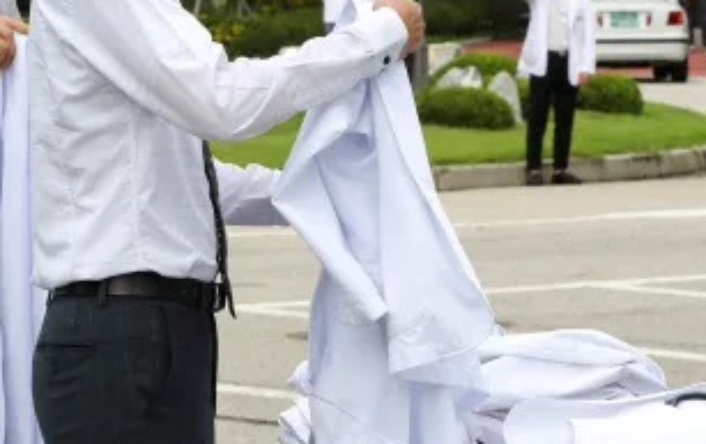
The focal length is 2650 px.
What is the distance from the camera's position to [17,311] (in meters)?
4.50

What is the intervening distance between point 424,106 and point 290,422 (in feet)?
64.0

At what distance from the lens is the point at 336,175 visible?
4.37 metres

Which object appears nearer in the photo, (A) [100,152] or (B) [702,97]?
(A) [100,152]

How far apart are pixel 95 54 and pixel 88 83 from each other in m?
0.06

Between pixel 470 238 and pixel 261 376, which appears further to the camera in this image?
pixel 470 238

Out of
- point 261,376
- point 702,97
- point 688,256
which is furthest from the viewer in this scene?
point 702,97

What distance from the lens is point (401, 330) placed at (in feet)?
13.9

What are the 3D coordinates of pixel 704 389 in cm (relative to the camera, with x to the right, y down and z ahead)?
(68, 33, 517)

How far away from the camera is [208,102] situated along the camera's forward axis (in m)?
3.96

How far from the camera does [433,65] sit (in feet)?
122

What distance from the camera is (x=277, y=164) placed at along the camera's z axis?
21128 mm

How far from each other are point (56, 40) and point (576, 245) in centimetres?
1281

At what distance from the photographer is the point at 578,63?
70.1 feet

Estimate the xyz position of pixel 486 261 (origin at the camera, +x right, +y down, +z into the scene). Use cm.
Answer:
(79, 23, 1576)

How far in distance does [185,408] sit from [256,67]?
55cm

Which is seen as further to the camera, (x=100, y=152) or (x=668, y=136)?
(x=668, y=136)

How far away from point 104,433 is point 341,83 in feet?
2.15

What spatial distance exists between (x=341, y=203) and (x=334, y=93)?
27 cm

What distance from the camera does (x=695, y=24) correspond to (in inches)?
1813

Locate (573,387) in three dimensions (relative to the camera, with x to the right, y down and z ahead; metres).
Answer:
(0.42, 0.32, 5.08)

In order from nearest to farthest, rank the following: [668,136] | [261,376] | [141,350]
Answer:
[141,350], [261,376], [668,136]

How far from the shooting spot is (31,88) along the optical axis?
427 centimetres
